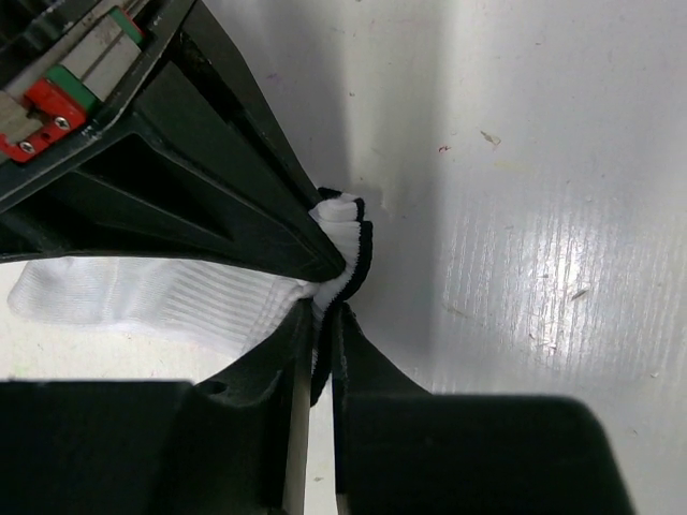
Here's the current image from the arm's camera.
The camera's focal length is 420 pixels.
What's the z-distance of pixel <162, 112> from the camera? approximately 81 millimeters
What's the depth to the white sock @ <141, 295>? approximately 179 millimeters
Out of pixel <203, 300> and pixel <604, 290>, which is closer in? pixel <604, 290>
Ranking pixel <78, 170> and pixel <380, 271> by distance from the camera, which comes out farther? pixel <380, 271>
which is deeper pixel <656, 105> or pixel <126, 31> pixel <656, 105>
